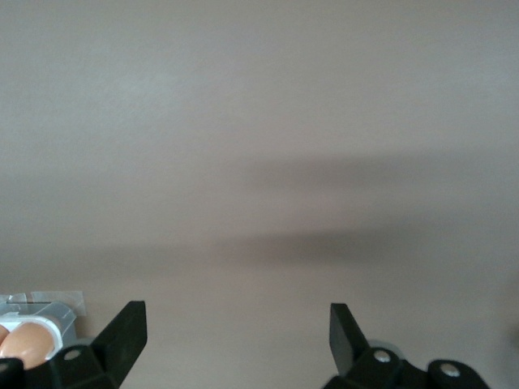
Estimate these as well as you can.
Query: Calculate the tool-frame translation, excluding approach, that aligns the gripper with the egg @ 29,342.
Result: 213 millimeters left, then 98 millimeters down
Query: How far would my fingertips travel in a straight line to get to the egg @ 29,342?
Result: 268 millimeters
